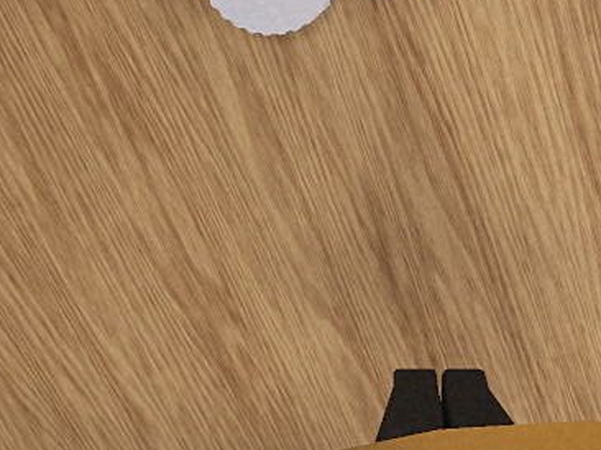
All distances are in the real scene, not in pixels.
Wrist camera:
distance the spot at (x=363, y=186) to the spot at (x=255, y=260)	55 mm
Distance (the spot at (x=332, y=27), the spot at (x=51, y=283))	160 mm
the spot at (x=51, y=283) observed depth	294 mm
est. distance the spot at (x=250, y=140) to the spot at (x=527, y=46)	108 mm
nearer of the spot at (x=332, y=27) and the spot at (x=452, y=335)	The spot at (x=332, y=27)
